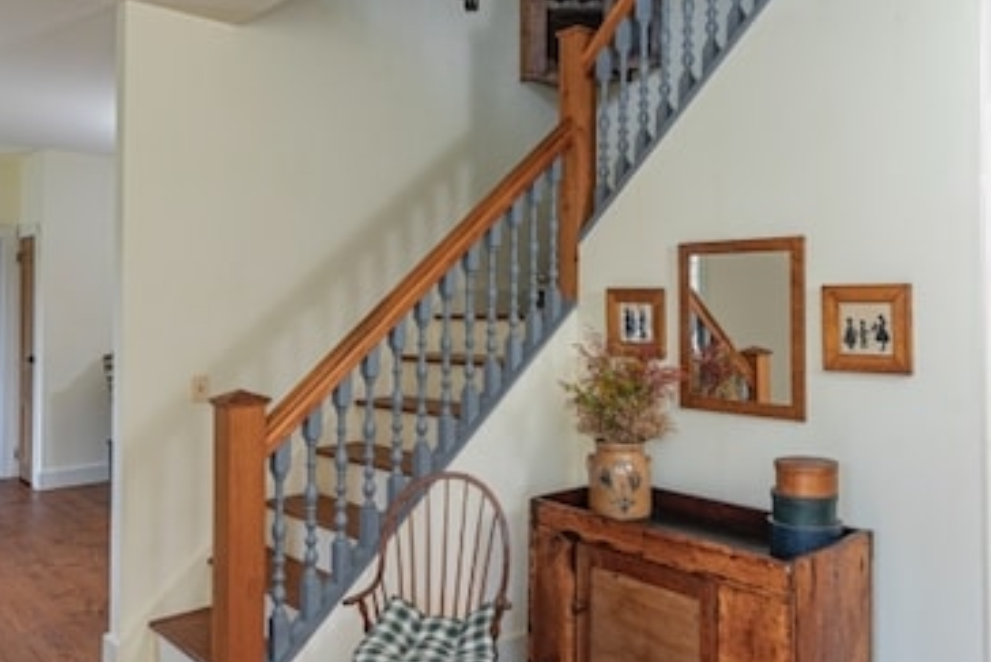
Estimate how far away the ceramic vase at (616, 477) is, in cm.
282.6
